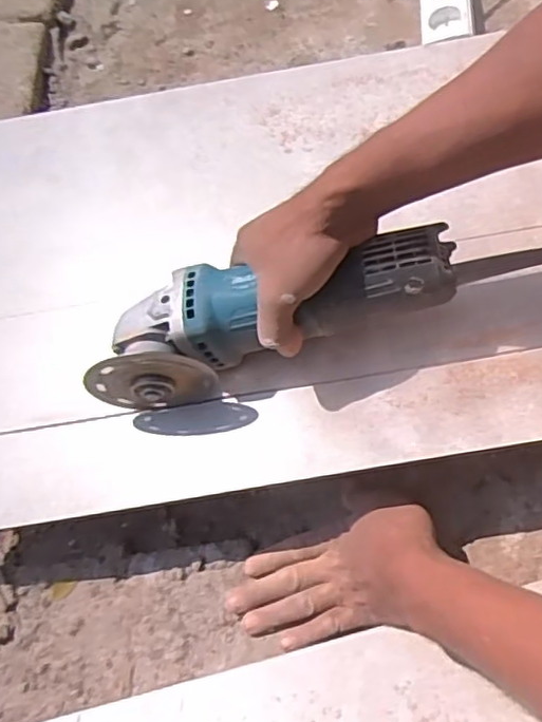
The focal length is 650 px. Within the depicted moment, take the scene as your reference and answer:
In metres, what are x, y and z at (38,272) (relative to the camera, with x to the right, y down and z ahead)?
(-0.193, -0.079, 0.595)

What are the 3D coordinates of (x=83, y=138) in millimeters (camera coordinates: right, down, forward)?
(-174, -215, 646)

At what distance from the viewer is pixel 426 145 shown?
351 millimetres

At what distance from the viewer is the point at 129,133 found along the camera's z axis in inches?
25.01

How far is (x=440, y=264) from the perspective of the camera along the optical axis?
41.1cm

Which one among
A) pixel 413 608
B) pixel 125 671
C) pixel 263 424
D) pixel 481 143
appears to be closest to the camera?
pixel 481 143

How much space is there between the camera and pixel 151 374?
1.537 feet

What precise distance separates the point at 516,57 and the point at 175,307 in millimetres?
269

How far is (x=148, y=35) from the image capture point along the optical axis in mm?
861

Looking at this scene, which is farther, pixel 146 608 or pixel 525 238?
pixel 146 608

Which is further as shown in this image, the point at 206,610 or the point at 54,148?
the point at 54,148

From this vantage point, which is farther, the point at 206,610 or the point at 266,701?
the point at 206,610

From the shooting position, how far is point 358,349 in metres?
0.49

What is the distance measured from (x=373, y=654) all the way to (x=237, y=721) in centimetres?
10.4

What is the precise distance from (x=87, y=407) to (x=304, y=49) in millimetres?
523

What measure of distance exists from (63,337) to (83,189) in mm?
146

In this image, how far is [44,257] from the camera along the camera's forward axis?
602mm

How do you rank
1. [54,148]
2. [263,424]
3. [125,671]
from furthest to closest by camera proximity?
[54,148] > [125,671] > [263,424]

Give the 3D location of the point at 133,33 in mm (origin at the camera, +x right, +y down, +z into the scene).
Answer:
(-177, -436, 870)

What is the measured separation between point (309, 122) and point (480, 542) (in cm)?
39.8

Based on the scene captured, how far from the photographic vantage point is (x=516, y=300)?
1.558ft

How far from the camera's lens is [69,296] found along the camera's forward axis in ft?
1.91

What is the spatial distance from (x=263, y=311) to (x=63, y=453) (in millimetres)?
206
